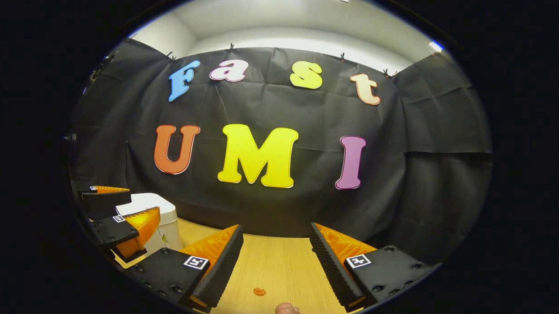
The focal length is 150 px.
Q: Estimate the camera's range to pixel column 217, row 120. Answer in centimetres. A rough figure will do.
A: 66 centimetres
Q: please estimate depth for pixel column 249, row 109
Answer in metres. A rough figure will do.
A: 0.66 metres
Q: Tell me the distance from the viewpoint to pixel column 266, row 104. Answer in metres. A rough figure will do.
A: 0.67 metres
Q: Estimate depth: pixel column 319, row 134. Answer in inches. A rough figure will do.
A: 26 inches
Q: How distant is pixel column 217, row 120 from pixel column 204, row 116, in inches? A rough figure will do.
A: 4 inches
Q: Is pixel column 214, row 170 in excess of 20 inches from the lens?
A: Yes
